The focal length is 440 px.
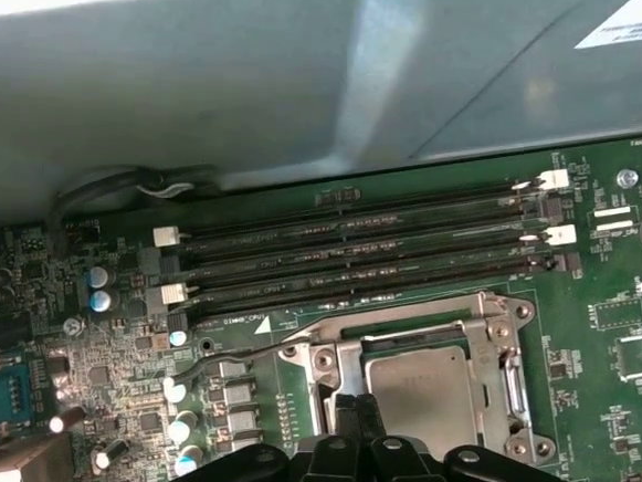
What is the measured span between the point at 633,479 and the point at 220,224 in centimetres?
19.4

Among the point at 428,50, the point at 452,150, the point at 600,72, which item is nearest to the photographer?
the point at 428,50

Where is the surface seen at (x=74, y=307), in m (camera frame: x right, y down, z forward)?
(-0.096, 0.026, 0.171)

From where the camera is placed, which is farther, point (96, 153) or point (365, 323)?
point (365, 323)

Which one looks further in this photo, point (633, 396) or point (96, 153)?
point (633, 396)

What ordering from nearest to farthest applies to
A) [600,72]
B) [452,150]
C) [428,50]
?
[428,50]
[600,72]
[452,150]

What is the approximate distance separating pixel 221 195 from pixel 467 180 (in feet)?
0.323

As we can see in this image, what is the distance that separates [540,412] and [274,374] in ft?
0.354

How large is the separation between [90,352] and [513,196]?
0.176 m

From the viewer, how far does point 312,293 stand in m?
0.170

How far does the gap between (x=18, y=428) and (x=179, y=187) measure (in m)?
0.111

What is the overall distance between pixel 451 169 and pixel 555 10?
115 millimetres

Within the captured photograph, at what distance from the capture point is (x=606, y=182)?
0.175 meters

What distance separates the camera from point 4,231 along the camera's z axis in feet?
0.563

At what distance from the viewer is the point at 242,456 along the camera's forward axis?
0.107 meters

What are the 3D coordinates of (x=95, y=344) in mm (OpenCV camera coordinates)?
(-88, 40, 171)

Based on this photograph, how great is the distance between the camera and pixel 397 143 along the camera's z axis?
130mm

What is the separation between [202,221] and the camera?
17.2 cm

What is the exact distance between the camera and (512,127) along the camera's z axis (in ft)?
0.445

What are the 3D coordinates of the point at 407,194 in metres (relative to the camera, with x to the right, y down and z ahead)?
(0.034, -0.019, 0.172)

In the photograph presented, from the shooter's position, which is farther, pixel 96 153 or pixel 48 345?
pixel 48 345

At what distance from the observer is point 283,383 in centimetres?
17.1

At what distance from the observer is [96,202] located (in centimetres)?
16.0
